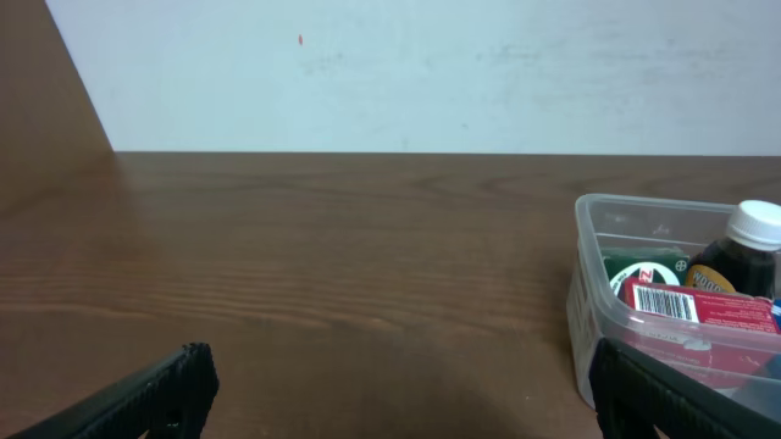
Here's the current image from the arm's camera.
How far is the white cap at column 754, row 220 laterally from where the fingertips are? In centimeters, please. Leave out the unit. Use signs: + is right.
+22.4
Along the approach vector, what's the offset from the TCP to the white cap at column 754, row 220? In centimeters, please. Leave out the unit.
14.8
